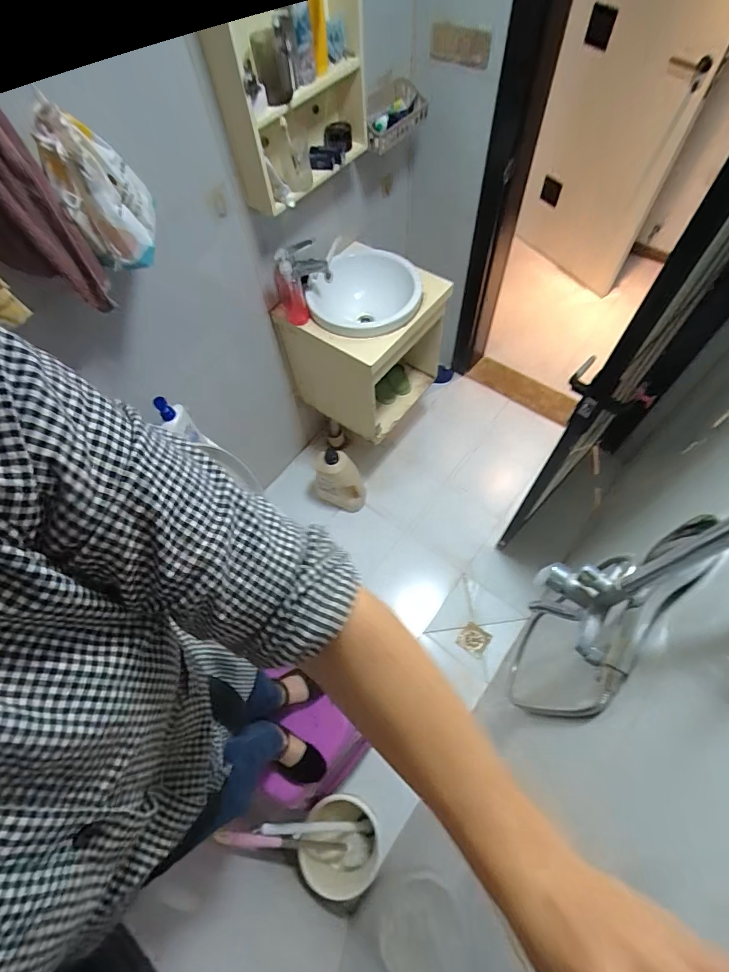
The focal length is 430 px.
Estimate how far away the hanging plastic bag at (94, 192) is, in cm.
69.0
